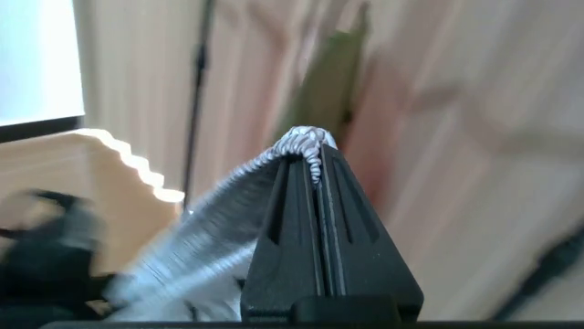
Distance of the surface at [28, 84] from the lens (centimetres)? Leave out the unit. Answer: 136.9
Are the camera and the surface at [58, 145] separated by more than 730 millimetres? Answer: yes
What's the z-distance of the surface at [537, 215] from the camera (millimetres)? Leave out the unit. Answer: 594
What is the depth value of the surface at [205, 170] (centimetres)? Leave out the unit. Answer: 110.8
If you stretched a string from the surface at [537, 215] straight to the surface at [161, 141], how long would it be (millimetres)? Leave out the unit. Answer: 1172
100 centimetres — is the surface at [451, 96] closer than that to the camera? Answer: yes
